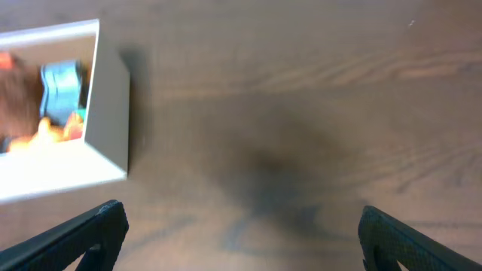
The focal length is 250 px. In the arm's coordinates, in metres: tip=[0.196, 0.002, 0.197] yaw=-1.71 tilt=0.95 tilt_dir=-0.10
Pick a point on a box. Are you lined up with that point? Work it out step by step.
Box: at (84, 162)
Going straight down, the gripper lands at: (249, 257)
Error right in the image ≈ -0.178 m
Error up in the image ≈ 0.090 m
Image right, in the arm's axes = (cos(yaw), sin(yaw)) = (cos(-1.71), sin(-1.71)) = (-0.139, -0.990)
Image up, in the arm's axes = (-sin(yaw), cos(yaw)) = (0.990, -0.139)
Move = error right * image right + error up * image up = -0.178 * (-0.139, -0.990) + 0.090 * (0.990, -0.139) = (0.114, 0.164) m
Goal = tip + move = (0.196, 0.002) + (0.114, 0.164) = (0.310, 0.166) m
Length of the move = sqrt(0.114^2 + 0.164^2) = 0.200 m
Lined up (within 0.02 m)? 0.200 >= 0.02, so no
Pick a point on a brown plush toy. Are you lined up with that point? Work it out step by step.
Brown plush toy: at (20, 81)
Going straight down, the gripper lands at: (249, 257)
Error right in the image ≈ -0.282 m
Error up in the image ≈ 0.193 m
Image right, in the arm's axes = (cos(yaw), sin(yaw)) = (cos(-1.71), sin(-1.71)) = (-0.139, -0.990)
Image up, in the arm's axes = (-sin(yaw), cos(yaw)) = (0.990, -0.139)
Move = error right * image right + error up * image up = -0.282 * (-0.139, -0.990) + 0.193 * (0.990, -0.139) = (0.230, 0.252) m
Goal = tip + move = (0.196, 0.002) + (0.230, 0.252) = (0.426, 0.254) m
Length of the move = sqrt(0.230^2 + 0.252^2) = 0.341 m
Lined up (within 0.02 m)? 0.341 >= 0.02, so no
